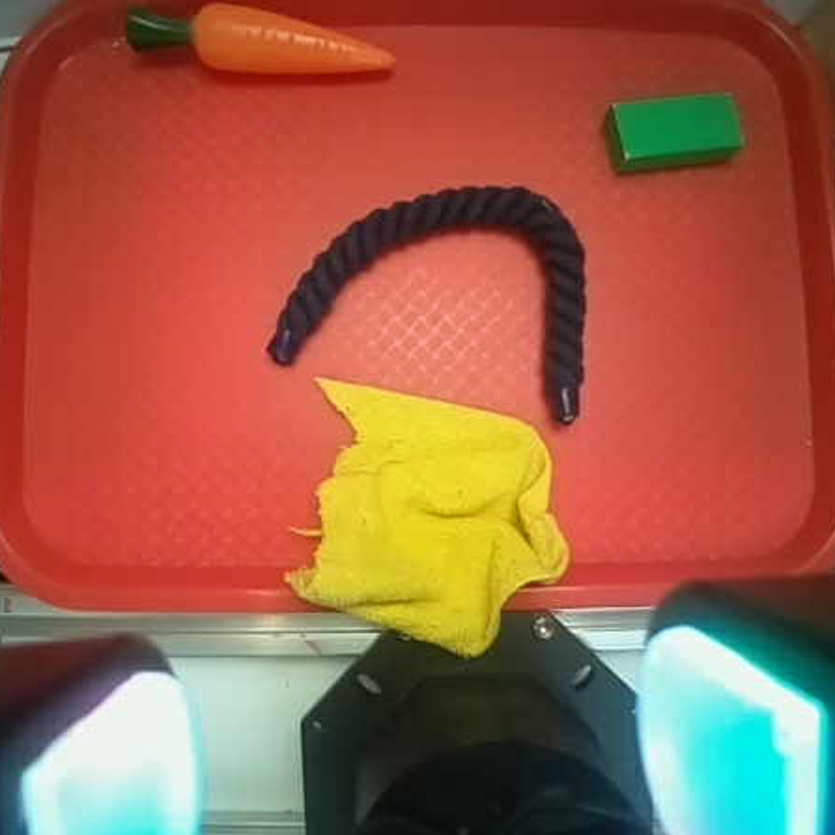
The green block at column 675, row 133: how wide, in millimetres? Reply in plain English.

The true width of the green block at column 675, row 133 is 34 mm.

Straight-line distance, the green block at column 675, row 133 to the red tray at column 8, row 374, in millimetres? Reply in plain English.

Going straight from the green block at column 675, row 133 to the red tray at column 8, row 374 covers 342 mm.

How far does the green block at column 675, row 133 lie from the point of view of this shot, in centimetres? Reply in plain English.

From the viewpoint of this photo, the green block at column 675, row 133 is 28.9 cm away.

